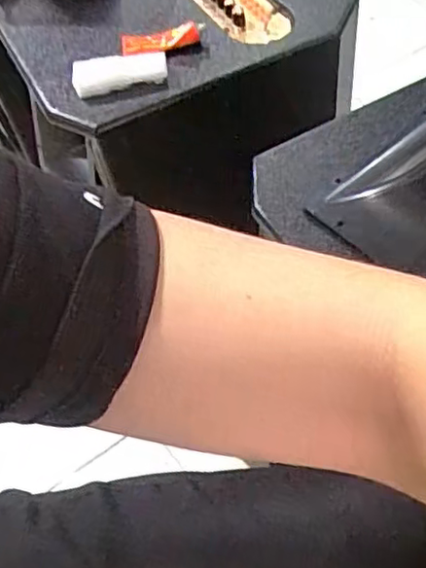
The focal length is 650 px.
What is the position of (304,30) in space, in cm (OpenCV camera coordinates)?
(9.3, -25.6, 64.2)

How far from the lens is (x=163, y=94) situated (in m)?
0.616

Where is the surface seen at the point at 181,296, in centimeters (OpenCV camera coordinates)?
(-1.0, 0.4, 21.2)

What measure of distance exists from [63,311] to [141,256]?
30 mm

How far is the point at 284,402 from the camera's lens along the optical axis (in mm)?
212

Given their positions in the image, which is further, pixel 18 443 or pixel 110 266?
pixel 18 443

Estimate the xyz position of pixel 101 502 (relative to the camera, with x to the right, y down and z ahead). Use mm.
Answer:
(-85, 168, 520)

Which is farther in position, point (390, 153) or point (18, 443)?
point (18, 443)

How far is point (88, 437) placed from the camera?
31.84 inches

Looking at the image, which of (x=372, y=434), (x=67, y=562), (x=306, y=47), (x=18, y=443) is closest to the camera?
(x=372, y=434)

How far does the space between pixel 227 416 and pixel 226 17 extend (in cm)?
56.5

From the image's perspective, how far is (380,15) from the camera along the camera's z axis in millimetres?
1675

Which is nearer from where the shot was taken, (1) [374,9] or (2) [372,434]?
(2) [372,434]

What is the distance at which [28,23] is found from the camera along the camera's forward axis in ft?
2.220

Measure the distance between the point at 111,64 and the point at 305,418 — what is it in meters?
0.492

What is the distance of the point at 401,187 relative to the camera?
0.481 metres

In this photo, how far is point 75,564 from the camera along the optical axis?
0.495 metres

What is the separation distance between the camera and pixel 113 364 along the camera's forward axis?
0.214 meters

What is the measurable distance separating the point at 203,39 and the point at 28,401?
0.509 metres

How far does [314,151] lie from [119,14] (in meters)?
0.287

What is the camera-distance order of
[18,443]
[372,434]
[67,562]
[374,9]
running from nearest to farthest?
[372,434] < [67,562] < [18,443] < [374,9]

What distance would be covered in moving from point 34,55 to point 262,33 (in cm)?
23.7

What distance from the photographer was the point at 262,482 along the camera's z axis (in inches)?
19.43
